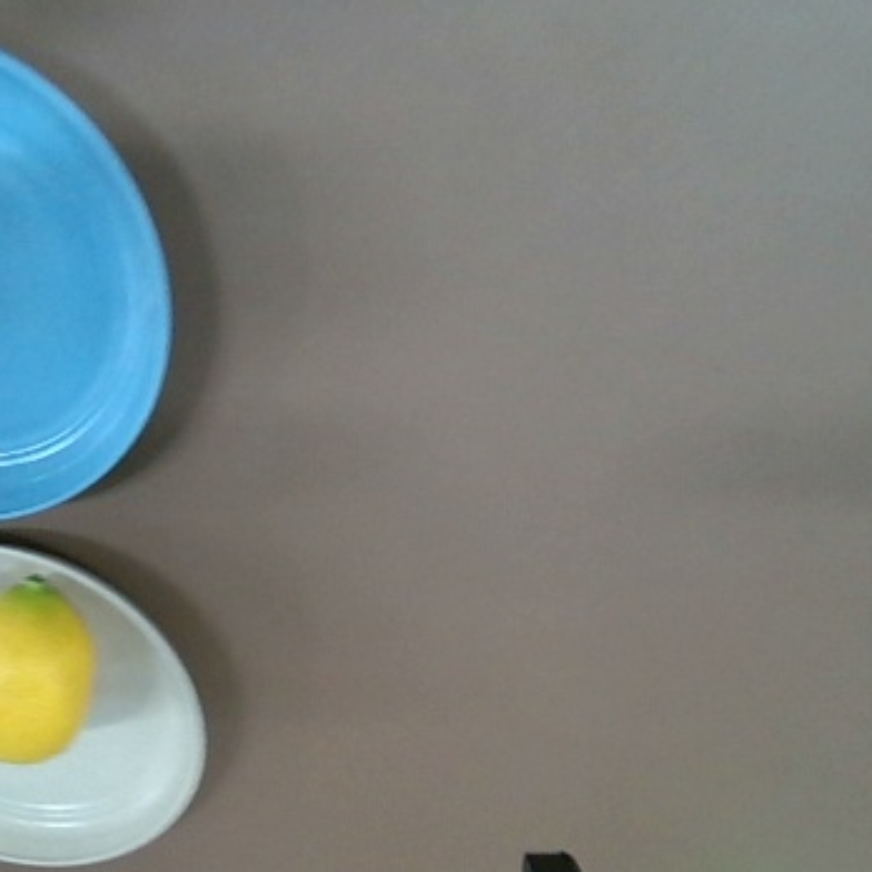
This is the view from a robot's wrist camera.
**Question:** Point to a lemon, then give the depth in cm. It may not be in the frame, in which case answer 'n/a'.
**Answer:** (26, 672), 41.9 cm

